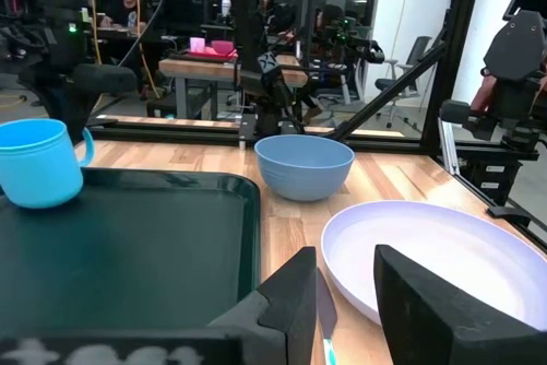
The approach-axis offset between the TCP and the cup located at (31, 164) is 28.8 centimeters.
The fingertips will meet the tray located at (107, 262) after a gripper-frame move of 22.8 centimeters left, 12.9 centimeters down and 22.1 centimeters forward.
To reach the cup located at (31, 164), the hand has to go left.
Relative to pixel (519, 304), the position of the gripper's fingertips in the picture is higher.
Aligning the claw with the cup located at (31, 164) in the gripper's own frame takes 33.5 centimeters left and 4.2 centimeters down.
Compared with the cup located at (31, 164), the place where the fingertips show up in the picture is lower.
